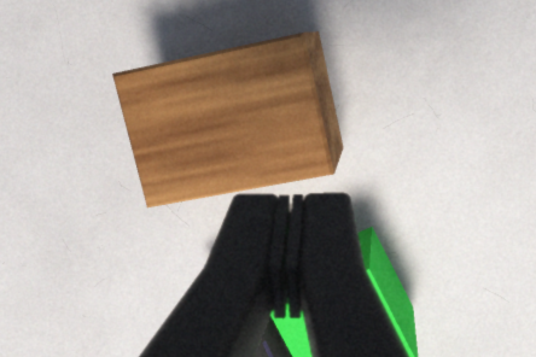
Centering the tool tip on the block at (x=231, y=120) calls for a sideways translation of 2.6 cm to the left.
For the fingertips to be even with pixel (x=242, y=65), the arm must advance 7.1 cm.
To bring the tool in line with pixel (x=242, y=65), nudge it left.
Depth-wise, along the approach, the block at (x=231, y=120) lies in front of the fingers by 6.5 cm.
